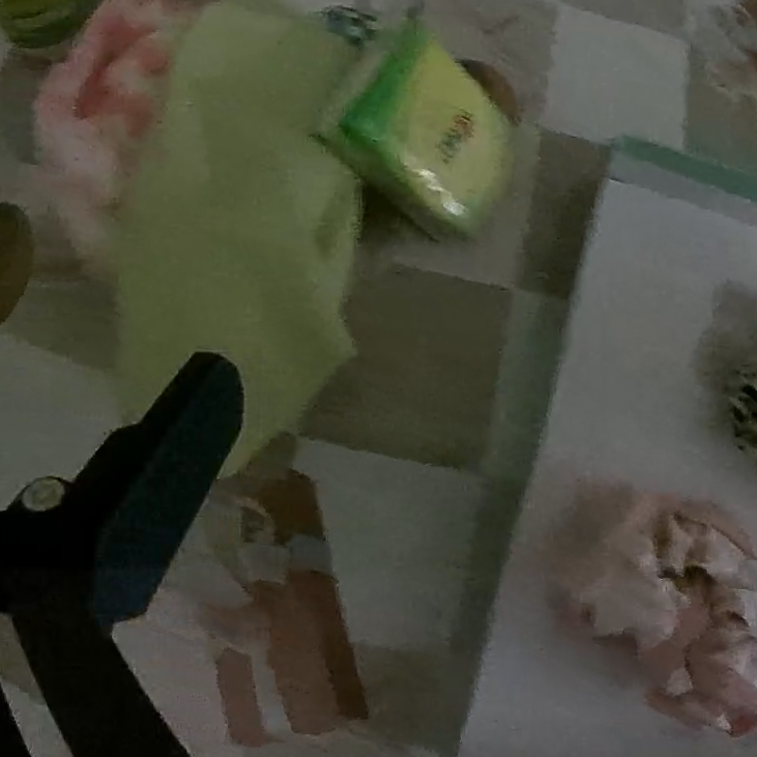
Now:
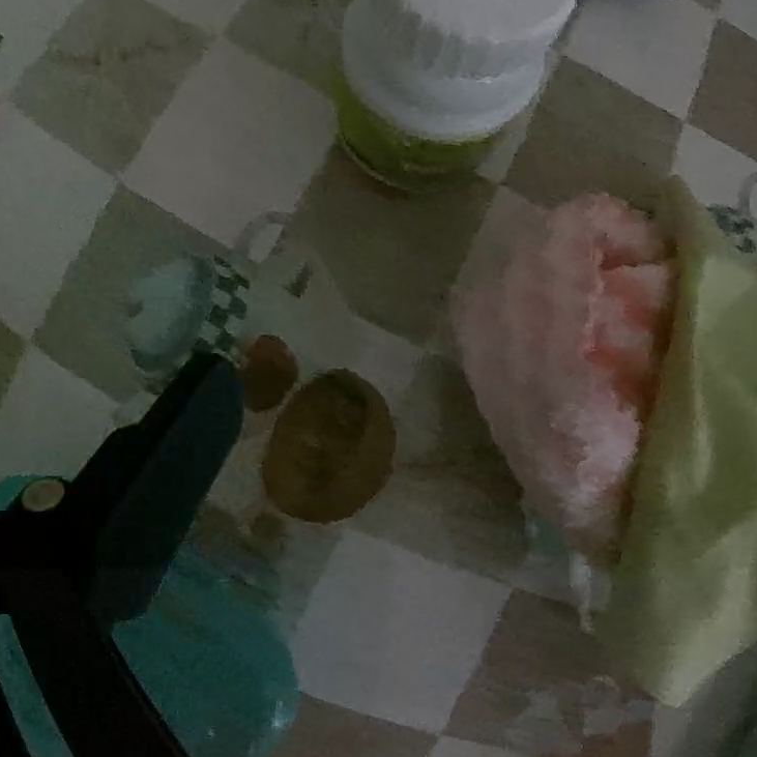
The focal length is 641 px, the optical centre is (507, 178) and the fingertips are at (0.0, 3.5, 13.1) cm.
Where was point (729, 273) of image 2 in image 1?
[245, 20]
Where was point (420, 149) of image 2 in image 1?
[12, 1]
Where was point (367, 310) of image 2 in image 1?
[23, 153]
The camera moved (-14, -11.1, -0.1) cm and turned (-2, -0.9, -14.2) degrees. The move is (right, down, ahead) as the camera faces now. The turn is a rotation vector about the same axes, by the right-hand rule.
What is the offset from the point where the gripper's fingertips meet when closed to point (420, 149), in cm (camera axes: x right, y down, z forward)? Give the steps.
In image 1: (12, 1)
Lens distortion: too large to triangulate
Estimated depth ~ 18.6 cm
Right of the camera = (x - centre x) * depth / focal length = (420 - 507) * 18.6 / 641 = -2.5 cm
Down from the camera = (y - centre y) * depth / focal length = (149 - 178) * 18.6 / 641 = -0.8 cm
Offset = (right, down, depth) - fingertips = (-2.5, -0.8, 18.6) - (0.0, 3.5, 13.1) = (-2.5, -4.3, 5.5) cm
Between the fingers? no
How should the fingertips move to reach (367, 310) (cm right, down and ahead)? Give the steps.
In image 1: (23, 153)
Lens distortion: too large to triangulate
Estimated depth ~ 21.1 cm
Right of the camera ~ -4.8 cm
Down from the camera ~ 4.5 cm
Offset = (right, down, depth) - fingertips = (-4.8, 4.5, 21.1) - (0.0, 3.5, 13.1) = (-4.8, 1.0, 8.0) cm
Between the fingers? no
